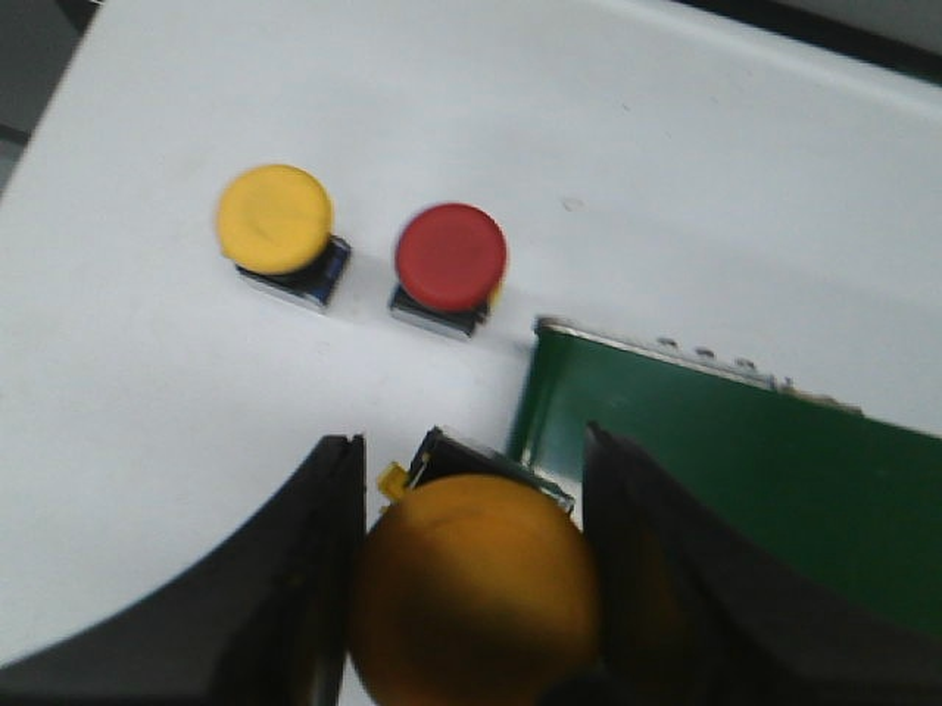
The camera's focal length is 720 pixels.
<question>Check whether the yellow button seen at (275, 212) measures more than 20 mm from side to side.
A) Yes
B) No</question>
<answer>A) Yes</answer>
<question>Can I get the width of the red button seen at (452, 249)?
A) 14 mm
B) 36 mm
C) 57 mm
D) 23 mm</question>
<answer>B) 36 mm</answer>
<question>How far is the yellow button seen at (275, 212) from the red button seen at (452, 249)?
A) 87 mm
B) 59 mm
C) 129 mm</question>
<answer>B) 59 mm</answer>
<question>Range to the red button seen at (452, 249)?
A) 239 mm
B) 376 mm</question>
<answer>A) 239 mm</answer>
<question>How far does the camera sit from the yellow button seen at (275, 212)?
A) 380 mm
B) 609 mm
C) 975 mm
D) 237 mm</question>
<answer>D) 237 mm</answer>
